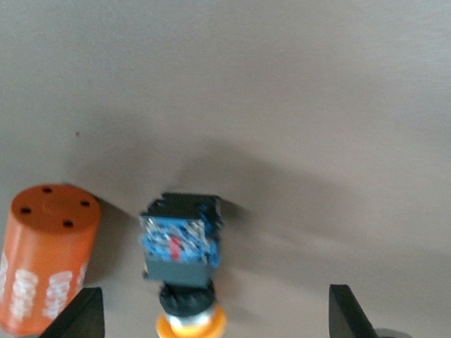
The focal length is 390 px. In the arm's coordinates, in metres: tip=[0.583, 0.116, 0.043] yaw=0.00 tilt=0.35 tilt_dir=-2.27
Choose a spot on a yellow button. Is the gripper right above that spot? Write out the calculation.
Yellow button: pixel (183, 269)
Going straight down, the gripper lands at: (245, 229)
Gap right in the image ≈ -0.026 m
Gap up in the image ≈ -0.009 m
Image right, in the arm's axes = (cos(yaw), sin(yaw)) = (cos(0.00), sin(0.00)) = (1.000, 0.000)
Image up, in the arm's axes = (-sin(yaw), cos(yaw)) = (0.000, 1.000)
Move = gap right × image right + gap up × image up = -0.026 × (1.000, 0.000) + (-0.009) × (0.000, 1.000) = (-0.026, -0.009) m
New position = tip + move = (0.583, 0.116) + (-0.026, -0.009) = (0.557, 0.107) m
Distance to move = √((-0.026)² + (-0.009)²) = 0.028 m
Lined up (within 0.02 m)? 0.028 ≥ 0.02, so no
